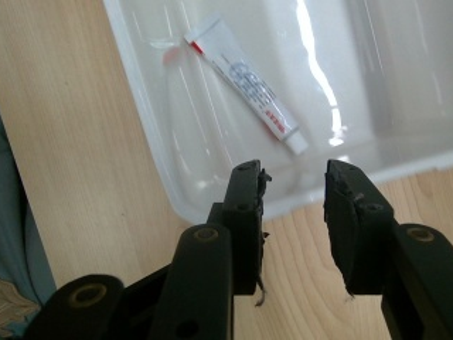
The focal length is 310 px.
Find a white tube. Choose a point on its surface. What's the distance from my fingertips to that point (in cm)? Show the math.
Where the fingertips would meet: pixel (294, 187), depth ≈ 11.2 cm
White tube: pixel (249, 84), depth ≈ 26.0 cm
Forward = object depth - fingertip depth = 26.0 - 11.2 = 14.8 cm
Right of the fingertips ≈ -2.6 cm
Down from the fingertips ≈ -7.9 cm
Distance = √(forward² + right² + down²) = √(14.8² + (-2.6)² + (-7.9)²) = 17.0 cm
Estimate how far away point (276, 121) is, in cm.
26.3
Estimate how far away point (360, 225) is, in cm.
7.6
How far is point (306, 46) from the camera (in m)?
0.259
